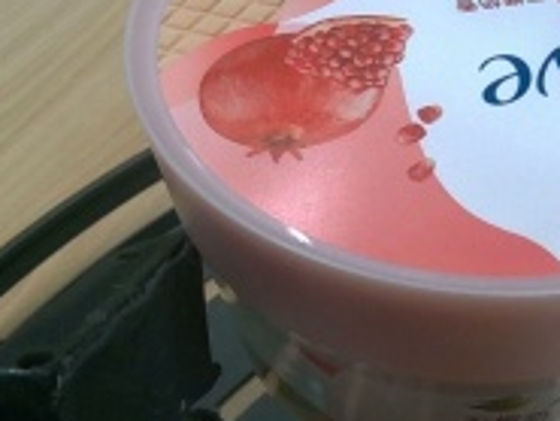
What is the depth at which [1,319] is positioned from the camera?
0.221 m

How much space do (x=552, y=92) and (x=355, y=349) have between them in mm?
36

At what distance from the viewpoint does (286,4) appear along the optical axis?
0.084 metres

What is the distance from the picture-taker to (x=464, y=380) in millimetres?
67

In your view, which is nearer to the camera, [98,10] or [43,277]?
[43,277]

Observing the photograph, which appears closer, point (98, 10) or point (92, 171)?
point (92, 171)

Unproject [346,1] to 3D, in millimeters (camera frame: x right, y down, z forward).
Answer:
(8, -26, 83)

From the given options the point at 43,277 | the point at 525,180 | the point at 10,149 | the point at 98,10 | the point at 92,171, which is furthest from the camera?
the point at 98,10

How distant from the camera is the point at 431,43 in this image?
0.251 feet

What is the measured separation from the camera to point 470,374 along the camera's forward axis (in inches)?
2.60

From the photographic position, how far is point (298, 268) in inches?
2.52

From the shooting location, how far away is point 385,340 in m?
0.065

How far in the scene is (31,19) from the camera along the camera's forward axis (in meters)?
0.363

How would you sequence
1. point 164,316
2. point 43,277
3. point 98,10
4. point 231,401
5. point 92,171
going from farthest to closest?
point 98,10
point 92,171
point 43,277
point 231,401
point 164,316

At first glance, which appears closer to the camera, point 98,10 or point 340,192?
point 340,192

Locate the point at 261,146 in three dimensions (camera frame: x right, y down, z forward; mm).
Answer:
(-2, -7, 71)

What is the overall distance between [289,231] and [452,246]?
0.051ft

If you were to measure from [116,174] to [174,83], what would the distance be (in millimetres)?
145

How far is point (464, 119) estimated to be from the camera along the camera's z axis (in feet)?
0.225

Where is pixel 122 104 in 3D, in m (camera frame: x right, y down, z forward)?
(-0.066, -0.045, 0.305)

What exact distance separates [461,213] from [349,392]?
3.0cm

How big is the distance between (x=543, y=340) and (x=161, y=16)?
59mm
